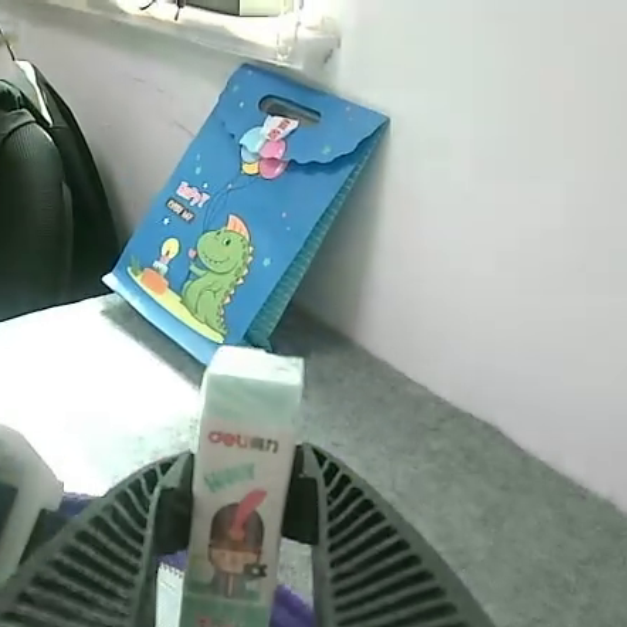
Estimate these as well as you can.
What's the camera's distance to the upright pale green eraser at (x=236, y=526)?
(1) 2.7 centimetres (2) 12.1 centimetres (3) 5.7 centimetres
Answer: 2
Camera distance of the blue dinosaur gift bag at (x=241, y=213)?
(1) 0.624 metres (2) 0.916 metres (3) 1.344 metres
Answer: 1
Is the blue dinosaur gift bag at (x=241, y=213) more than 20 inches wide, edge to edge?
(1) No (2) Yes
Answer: 1
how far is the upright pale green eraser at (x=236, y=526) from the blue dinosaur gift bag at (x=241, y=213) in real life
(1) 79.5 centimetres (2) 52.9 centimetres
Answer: 2
